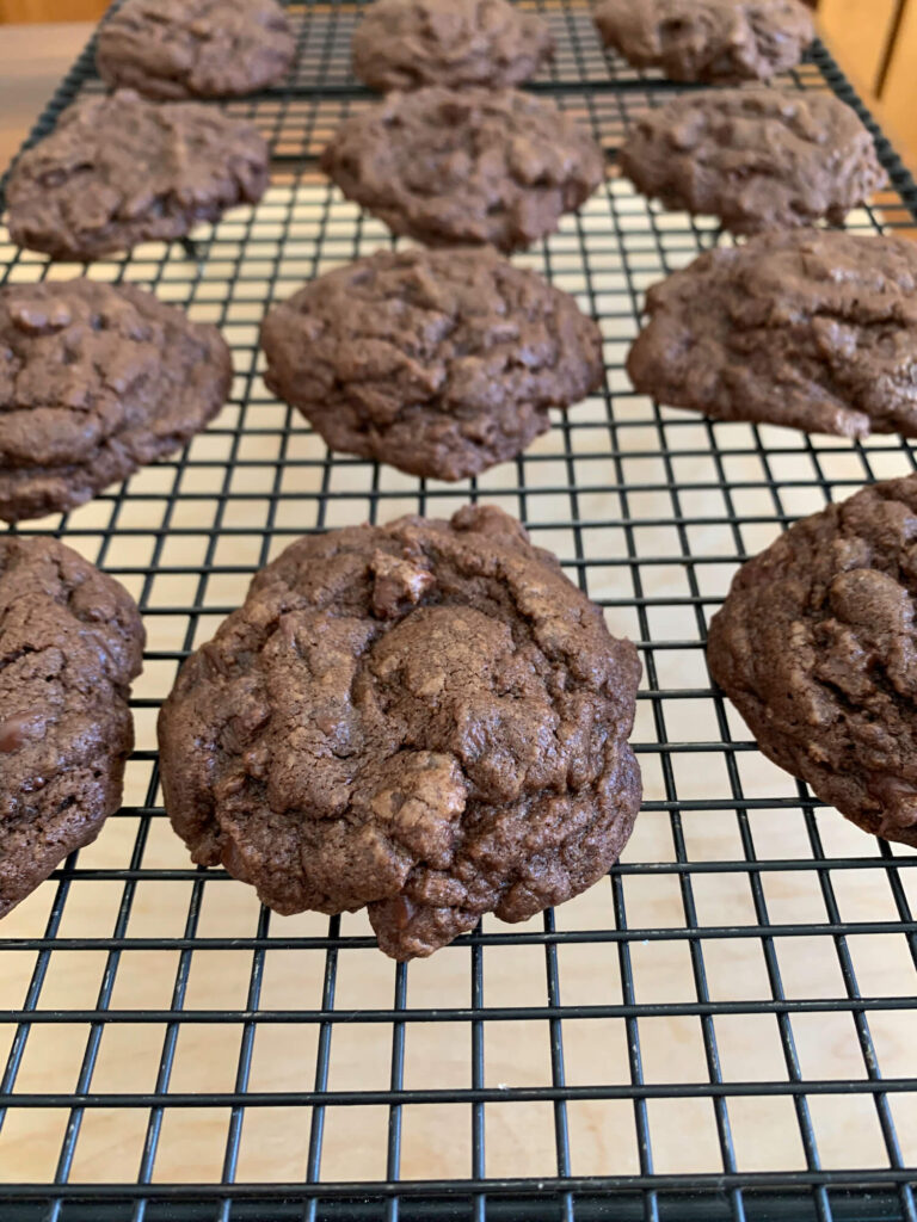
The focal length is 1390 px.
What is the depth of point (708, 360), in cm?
30.7
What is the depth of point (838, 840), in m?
0.274
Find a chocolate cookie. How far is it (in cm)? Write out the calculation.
Position in the image: (408, 729)
Edges: (162, 752), (632, 711)
Apparent size = sqrt((632 - 162)^2 + (752 - 711)^2) = 472 px
Actual size ≈ 8.0 cm
Depth = focal length * actual size / apparent size = 1390 * 8.0 / 472 = 23.6 cm
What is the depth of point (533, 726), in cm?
23.2
